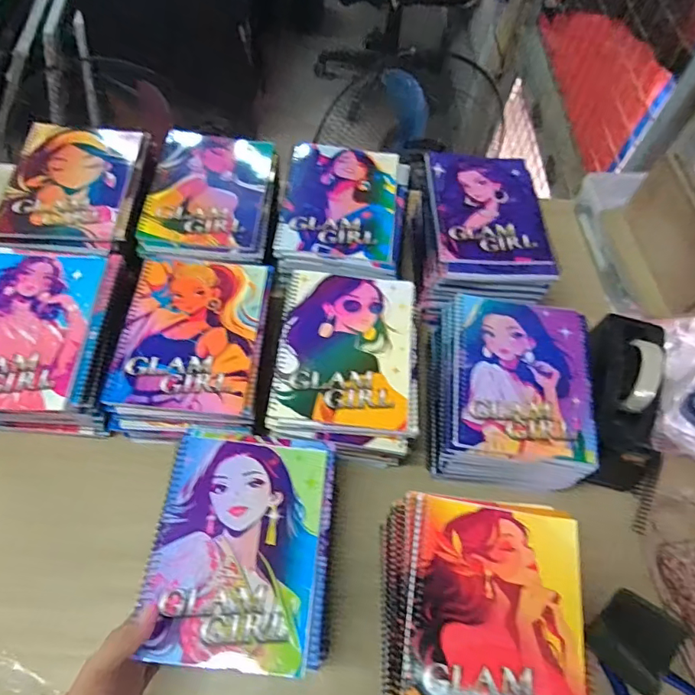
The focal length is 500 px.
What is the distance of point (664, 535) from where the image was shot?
0.599 meters

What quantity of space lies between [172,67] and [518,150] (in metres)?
1.483

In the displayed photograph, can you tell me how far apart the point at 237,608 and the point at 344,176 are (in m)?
0.572

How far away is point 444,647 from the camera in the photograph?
0.419 meters

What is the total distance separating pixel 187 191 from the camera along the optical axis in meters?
0.685

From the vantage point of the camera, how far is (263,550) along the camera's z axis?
44.7 cm

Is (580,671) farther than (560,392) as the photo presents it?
No

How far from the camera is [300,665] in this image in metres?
0.397

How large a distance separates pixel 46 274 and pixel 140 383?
0.193m

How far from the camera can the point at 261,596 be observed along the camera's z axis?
0.425 meters

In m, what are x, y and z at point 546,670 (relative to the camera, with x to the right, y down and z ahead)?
(0.167, 0.272, 0.408)

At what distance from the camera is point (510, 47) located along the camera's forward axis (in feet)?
6.119

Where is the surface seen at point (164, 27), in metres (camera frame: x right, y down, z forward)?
(-0.754, -1.301, 2.119)

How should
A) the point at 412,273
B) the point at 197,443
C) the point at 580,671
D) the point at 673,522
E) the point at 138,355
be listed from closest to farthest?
the point at 580,671 < the point at 197,443 < the point at 138,355 < the point at 673,522 < the point at 412,273

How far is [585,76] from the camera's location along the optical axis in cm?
133.7

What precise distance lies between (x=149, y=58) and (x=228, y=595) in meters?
2.378

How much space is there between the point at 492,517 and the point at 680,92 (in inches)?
32.49

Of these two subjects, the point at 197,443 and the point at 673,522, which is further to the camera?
the point at 673,522

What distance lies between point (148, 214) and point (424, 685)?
24.31 inches

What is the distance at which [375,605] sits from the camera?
21.15 inches

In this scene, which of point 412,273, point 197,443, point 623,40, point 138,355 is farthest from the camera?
point 623,40

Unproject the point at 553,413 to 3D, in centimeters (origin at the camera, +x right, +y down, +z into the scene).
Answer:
(22.4, 7.3, 55.0)

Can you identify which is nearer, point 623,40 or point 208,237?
point 208,237
